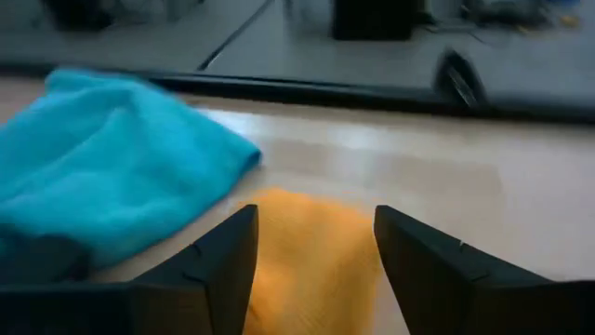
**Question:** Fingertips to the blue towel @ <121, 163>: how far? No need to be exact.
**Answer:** 20cm

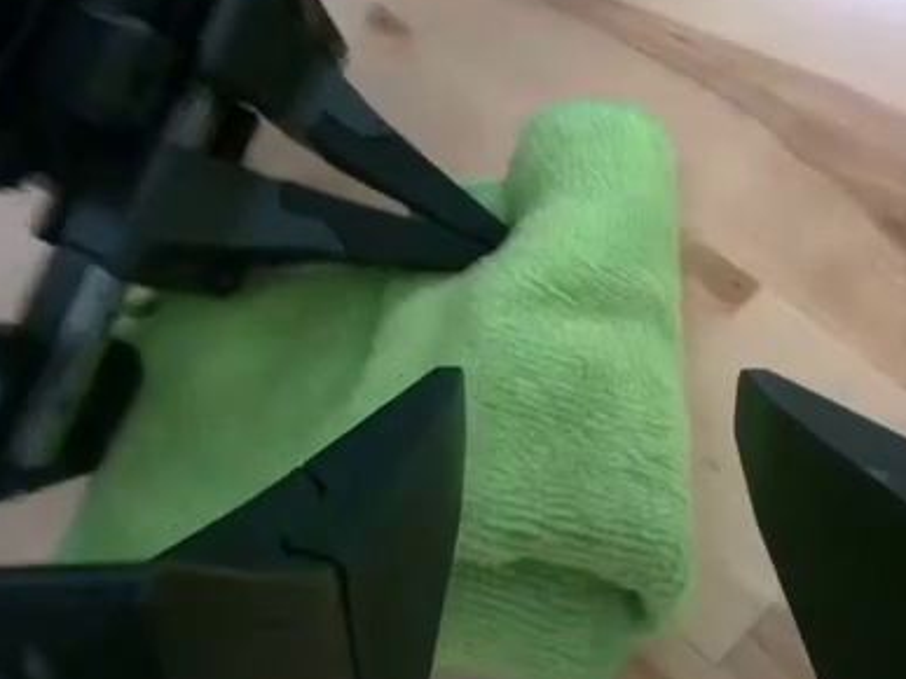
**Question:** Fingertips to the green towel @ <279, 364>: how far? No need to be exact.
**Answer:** 11cm

